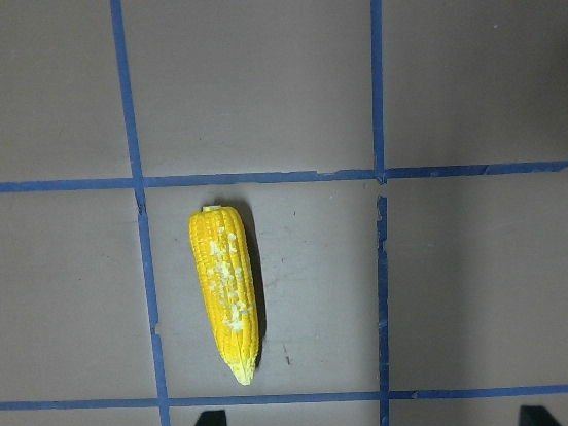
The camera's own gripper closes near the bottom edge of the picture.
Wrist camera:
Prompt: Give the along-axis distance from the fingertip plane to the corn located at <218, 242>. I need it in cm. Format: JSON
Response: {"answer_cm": 29.1}

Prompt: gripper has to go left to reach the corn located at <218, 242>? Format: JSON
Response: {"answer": true}

